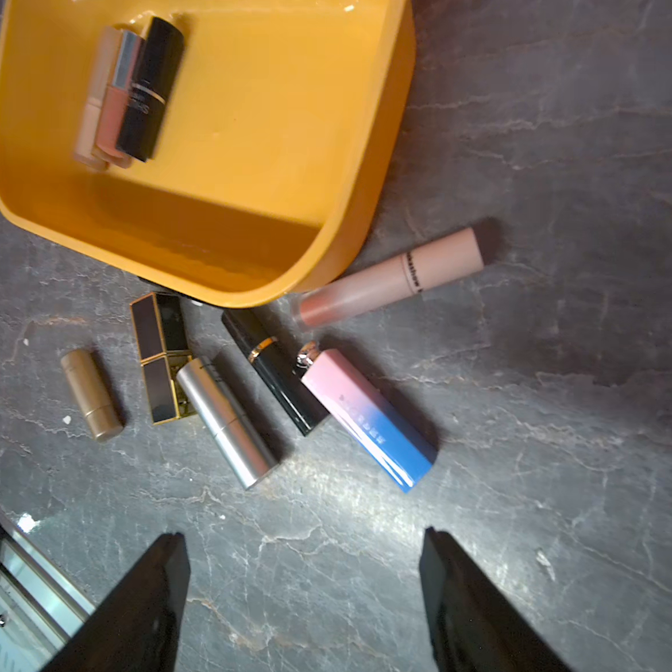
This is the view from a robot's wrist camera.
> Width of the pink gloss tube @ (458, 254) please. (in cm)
about 1.8cm
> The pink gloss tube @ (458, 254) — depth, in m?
about 0.164m
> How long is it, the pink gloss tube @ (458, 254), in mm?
about 100mm
